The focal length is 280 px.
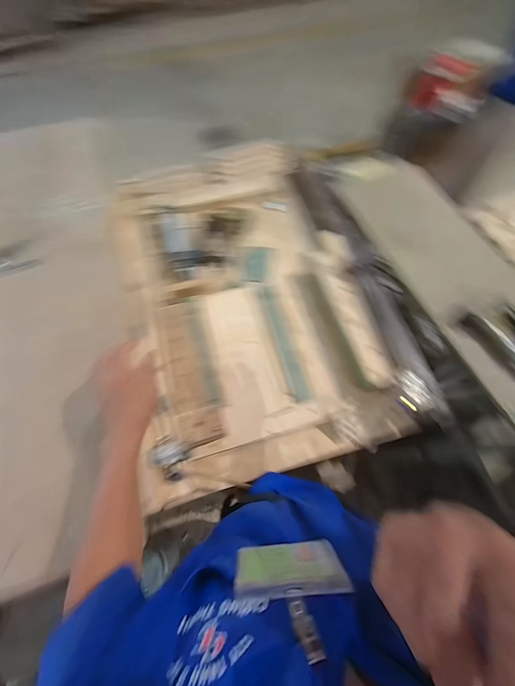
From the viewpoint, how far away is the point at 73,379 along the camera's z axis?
630mm

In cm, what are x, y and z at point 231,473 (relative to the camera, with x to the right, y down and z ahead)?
(-5.8, 29.8, 63.2)

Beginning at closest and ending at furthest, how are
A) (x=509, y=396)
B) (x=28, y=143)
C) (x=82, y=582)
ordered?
(x=82, y=582) → (x=509, y=396) → (x=28, y=143)

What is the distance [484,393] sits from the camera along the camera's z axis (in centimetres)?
60.7

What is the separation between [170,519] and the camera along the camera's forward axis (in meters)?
1.33

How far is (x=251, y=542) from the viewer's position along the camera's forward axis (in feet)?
1.22

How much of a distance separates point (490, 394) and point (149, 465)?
0.73m

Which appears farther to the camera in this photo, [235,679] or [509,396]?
[509,396]

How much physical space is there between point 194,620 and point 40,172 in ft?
3.89

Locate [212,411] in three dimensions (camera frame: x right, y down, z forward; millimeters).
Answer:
(-104, 156, 637)

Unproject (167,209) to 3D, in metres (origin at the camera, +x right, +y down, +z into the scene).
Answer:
(-0.276, -0.409, 0.851)

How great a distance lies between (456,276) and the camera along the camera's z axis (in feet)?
2.25

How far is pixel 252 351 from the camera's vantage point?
30.01 inches

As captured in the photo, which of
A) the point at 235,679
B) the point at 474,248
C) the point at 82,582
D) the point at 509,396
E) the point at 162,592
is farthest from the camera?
the point at 474,248

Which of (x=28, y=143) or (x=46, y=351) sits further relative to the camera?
(x=28, y=143)

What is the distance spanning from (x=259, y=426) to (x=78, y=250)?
2.078ft

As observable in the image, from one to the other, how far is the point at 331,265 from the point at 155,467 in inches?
26.57

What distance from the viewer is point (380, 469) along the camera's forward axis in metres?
1.40

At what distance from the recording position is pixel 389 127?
1652mm

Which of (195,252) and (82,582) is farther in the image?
(195,252)

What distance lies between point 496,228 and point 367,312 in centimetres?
50.8

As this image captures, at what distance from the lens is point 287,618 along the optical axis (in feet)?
0.70

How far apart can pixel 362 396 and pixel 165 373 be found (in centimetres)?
49.5
